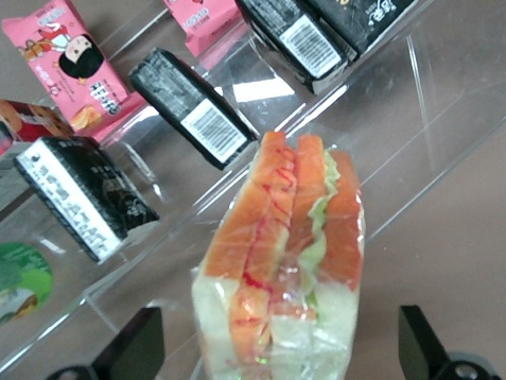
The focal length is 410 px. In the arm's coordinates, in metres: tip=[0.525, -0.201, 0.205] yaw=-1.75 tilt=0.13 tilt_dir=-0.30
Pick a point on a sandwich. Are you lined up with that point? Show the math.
Sandwich: pixel (281, 290)
Where the gripper would land: (284, 310)
Error right in the image ≈ 0.002 m
Error up in the image ≈ 0.019 m
Image right, in the arm's axes = (cos(yaw), sin(yaw)) = (cos(-1.75), sin(-1.75)) = (-0.178, -0.984)
Image up, in the arm's axes = (-sin(yaw), cos(yaw)) = (0.984, -0.178)
Move = error right · image right + error up · image up = 0.002 · (-0.178, -0.984) + 0.019 · (0.984, -0.178) = (0.018, -0.005) m
New position = tip + move = (0.525, -0.201) + (0.018, -0.005) = (0.543, -0.206) m
Distance to move = √(0.018² + (-0.005)²) = 0.019 m
Lined up (within 0.02 m)? 0.019 < 0.02, so yes
